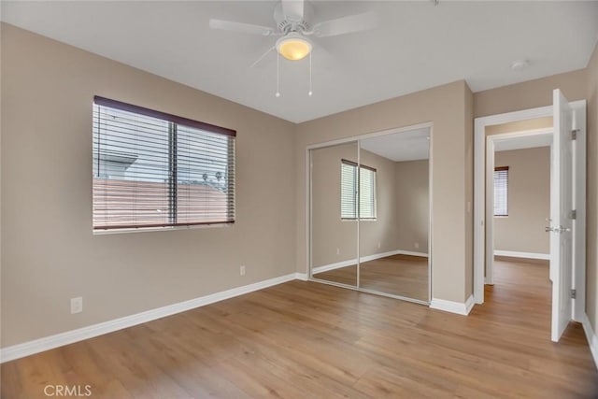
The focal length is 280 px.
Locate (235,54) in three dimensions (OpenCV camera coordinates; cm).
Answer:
(-59, -135, 266)

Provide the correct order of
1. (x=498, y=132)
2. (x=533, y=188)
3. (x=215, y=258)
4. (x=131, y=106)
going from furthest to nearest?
1. (x=533, y=188)
2. (x=498, y=132)
3. (x=215, y=258)
4. (x=131, y=106)

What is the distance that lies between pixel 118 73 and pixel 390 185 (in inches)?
144

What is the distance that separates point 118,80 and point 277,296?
305cm

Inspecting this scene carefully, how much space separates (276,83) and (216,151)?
1.16 meters

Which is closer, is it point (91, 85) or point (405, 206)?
point (91, 85)

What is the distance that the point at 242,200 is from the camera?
3.94 m

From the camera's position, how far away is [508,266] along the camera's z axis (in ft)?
19.0

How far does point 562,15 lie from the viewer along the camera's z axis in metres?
2.10

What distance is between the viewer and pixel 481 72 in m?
2.99

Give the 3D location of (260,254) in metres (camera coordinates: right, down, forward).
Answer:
(-0.57, 0.81, 4.18)

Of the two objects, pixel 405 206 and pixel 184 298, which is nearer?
pixel 184 298

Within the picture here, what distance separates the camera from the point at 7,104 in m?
2.23

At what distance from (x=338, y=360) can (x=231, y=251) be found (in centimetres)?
206

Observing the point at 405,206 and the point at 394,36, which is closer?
the point at 394,36

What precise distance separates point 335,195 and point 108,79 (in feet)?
10.8

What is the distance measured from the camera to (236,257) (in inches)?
152

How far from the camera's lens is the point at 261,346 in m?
2.44

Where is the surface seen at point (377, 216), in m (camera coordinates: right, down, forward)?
(1.22, 0.26, 4.41)

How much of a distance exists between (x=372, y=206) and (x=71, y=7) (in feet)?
12.9

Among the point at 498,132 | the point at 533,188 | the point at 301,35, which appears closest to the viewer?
the point at 301,35

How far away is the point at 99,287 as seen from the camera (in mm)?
2658

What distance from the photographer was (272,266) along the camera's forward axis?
4.37 m
